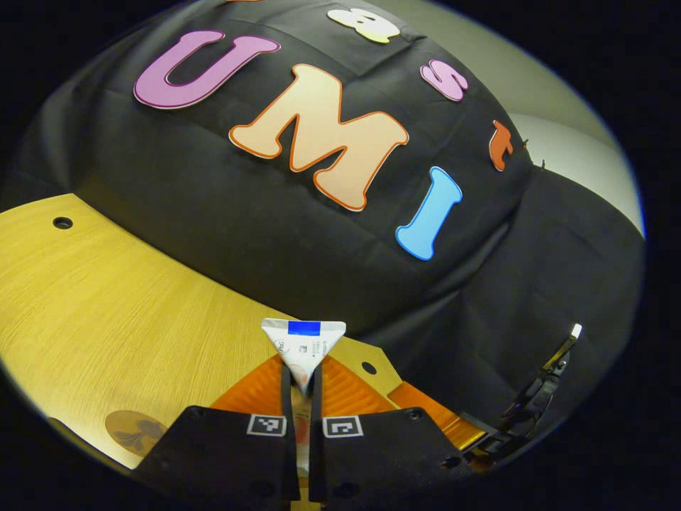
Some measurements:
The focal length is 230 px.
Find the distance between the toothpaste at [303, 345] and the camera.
12 cm

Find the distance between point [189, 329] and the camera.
29 cm

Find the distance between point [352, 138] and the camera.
45 cm

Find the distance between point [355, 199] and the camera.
51 cm

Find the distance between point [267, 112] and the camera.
36 cm

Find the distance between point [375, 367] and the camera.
55 cm

